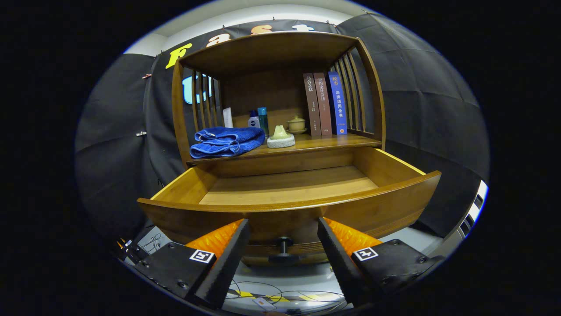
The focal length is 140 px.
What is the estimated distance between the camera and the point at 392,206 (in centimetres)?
13.0

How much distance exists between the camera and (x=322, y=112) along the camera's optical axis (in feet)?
1.501

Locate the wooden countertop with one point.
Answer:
(333,141)

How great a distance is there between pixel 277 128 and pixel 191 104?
34.68 inches

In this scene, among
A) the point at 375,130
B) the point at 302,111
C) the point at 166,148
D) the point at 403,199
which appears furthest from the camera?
the point at 166,148

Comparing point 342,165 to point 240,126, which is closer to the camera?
point 342,165

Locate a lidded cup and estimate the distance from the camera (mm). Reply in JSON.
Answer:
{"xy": [296, 124], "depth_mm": 538}

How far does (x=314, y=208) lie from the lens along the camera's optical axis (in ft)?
0.420

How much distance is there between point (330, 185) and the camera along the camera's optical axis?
0.354 metres

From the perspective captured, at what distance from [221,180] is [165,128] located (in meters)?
0.971

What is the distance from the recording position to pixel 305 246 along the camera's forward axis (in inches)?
5.57

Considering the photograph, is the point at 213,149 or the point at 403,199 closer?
the point at 403,199

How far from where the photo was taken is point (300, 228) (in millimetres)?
135

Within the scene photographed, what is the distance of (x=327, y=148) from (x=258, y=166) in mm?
231

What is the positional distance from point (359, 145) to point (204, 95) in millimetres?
578

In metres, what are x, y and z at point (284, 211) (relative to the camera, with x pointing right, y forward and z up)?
(0.000, 0.128, -0.051)

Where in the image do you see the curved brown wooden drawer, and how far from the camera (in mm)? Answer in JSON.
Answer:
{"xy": [289, 210], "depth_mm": 128}

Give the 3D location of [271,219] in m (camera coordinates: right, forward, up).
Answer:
(-0.012, 0.132, -0.063)

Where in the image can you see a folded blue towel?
(227,142)

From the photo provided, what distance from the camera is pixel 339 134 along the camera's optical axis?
46.8 cm

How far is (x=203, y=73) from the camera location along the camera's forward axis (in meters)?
0.384
